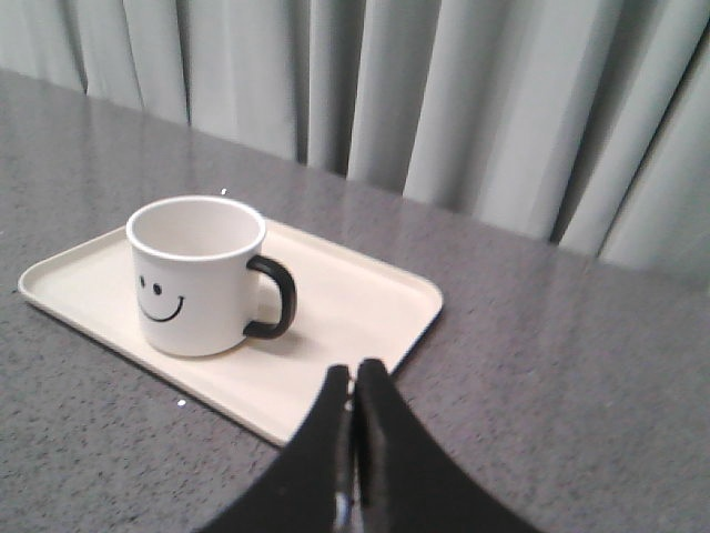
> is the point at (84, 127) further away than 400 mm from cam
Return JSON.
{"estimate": true}
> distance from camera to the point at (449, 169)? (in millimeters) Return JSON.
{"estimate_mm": 673}
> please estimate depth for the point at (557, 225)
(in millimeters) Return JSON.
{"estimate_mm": 647}
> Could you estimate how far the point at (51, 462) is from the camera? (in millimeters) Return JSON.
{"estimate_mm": 316}
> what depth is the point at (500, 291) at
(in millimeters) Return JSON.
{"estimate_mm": 530}
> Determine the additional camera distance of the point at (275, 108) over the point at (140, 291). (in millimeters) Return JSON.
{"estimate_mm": 361}
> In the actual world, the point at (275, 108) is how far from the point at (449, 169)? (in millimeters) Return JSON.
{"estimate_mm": 251}
